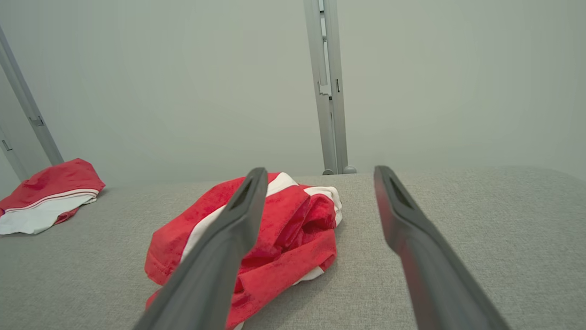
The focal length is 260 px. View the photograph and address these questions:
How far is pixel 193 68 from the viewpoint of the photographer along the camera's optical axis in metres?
0.75

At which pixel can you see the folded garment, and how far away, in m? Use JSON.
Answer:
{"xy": [41, 202], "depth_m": 0.534}

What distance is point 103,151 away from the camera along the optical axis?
37.36 inches

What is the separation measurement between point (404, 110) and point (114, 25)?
2.778ft

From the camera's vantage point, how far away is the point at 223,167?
872 mm

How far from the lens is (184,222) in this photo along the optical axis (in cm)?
27.0

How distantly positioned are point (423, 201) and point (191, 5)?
72.3 cm

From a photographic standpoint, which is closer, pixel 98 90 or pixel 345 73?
pixel 345 73

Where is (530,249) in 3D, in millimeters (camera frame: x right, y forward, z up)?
(254, 262, -91)

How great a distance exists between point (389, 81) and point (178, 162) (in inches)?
27.89

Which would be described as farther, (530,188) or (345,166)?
(345,166)

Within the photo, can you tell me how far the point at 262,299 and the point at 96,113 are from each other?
0.95 metres

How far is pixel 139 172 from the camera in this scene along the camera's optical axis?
3.131 feet

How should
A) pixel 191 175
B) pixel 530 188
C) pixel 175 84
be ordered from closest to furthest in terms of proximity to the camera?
1. pixel 530 188
2. pixel 175 84
3. pixel 191 175

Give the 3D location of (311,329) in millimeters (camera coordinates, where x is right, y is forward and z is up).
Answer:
(17, 232, -143)

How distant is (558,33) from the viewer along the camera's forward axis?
531mm

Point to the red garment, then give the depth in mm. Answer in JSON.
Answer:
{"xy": [268, 240], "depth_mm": 231}

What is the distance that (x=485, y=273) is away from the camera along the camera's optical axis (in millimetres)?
248

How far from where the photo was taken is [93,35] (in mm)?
774
